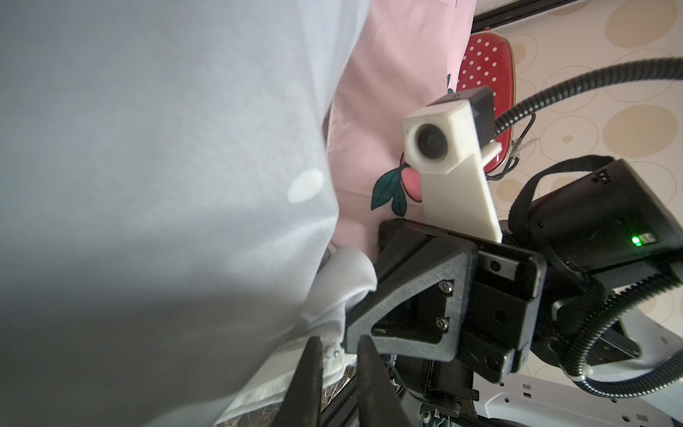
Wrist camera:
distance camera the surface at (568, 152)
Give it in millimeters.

569 mm.

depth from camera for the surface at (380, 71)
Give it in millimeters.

186 mm.

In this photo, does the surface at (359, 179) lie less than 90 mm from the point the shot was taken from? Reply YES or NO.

NO.

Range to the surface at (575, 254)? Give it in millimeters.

160 mm.

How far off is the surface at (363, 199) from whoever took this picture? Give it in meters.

0.185 m.

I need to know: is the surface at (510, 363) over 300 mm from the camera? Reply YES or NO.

NO.

